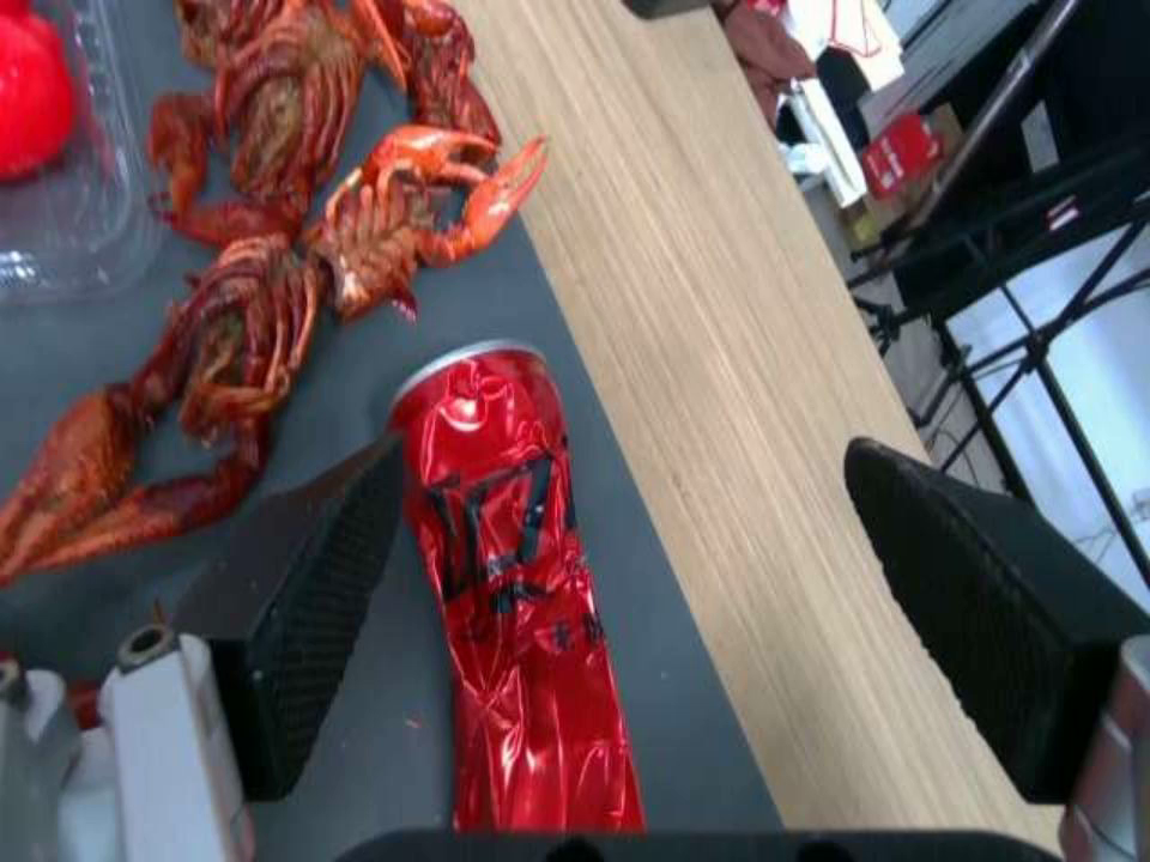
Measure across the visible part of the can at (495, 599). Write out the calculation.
Physical size ≈ 4.5 cm
Edge pixels: (438, 608), (591, 584)
Size in pixels = √((591 − 438)² + (608 − 584)²) = 155 px
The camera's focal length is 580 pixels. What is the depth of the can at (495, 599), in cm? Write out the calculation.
Depth = focal length × physical size / size in pixels = 580 × 4.5 / 155 = 16.8 cm
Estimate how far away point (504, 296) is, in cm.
24.9
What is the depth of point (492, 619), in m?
0.164
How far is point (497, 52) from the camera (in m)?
0.289
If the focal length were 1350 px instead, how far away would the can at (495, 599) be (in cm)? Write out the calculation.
Depth = focal length × physical size / size in pixels = 1350 × 4.5 / 155 = 39.2 cm
